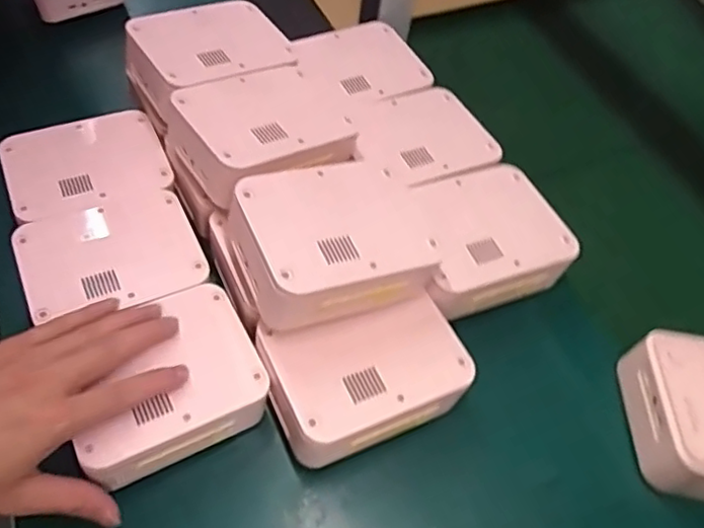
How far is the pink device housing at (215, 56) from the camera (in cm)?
57.6
